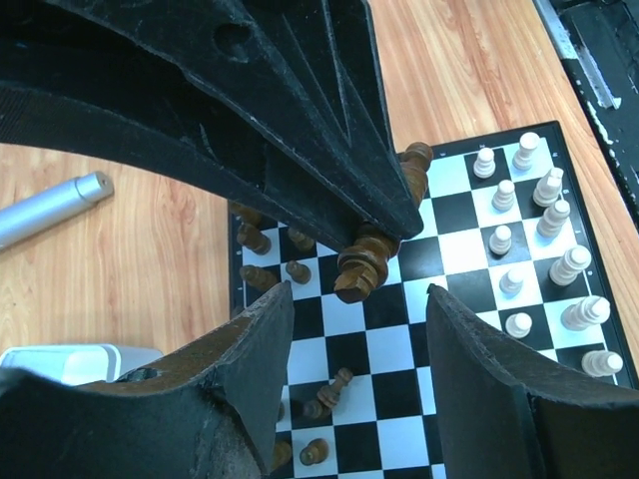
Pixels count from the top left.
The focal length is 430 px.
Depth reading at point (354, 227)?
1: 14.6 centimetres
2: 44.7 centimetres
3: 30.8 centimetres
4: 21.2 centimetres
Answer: 1
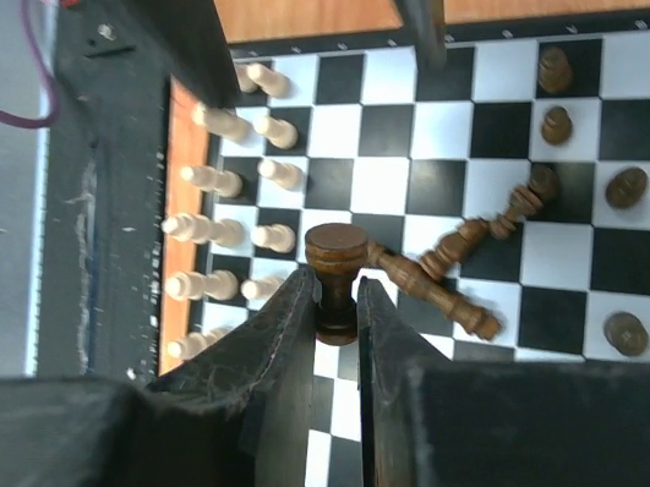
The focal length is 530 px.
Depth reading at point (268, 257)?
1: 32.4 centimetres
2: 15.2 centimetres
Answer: 1
